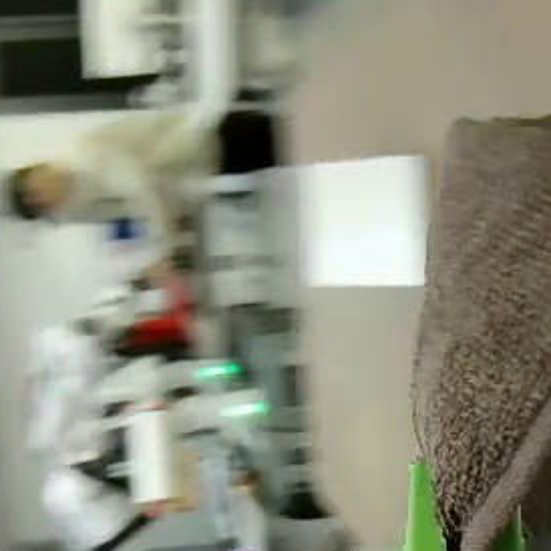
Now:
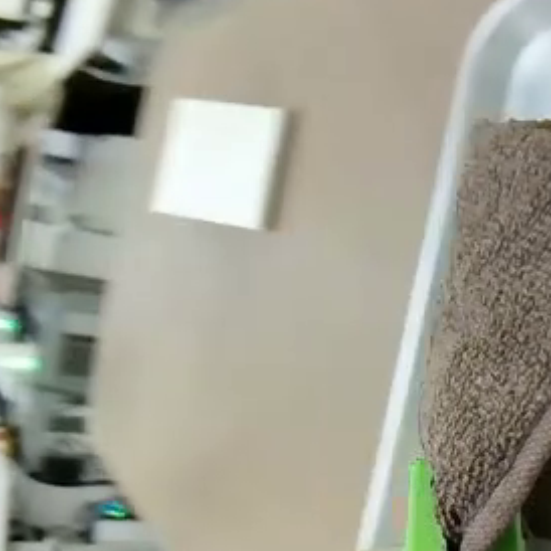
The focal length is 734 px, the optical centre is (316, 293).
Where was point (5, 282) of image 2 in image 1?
[212, 335]
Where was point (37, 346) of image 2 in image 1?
[258, 390]
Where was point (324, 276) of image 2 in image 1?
hidden
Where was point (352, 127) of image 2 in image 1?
hidden
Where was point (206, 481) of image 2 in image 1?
hidden
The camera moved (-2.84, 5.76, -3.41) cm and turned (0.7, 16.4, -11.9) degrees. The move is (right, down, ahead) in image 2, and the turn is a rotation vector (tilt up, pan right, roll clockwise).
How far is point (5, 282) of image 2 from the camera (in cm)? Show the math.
In image 1: (212, 335)
Lens distortion: too large to triangulate
Depth ≈ 220.4 cm
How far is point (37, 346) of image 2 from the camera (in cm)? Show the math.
In image 1: (258, 390)
Lens distortion: too large to triangulate
Depth ≈ 220.5 cm
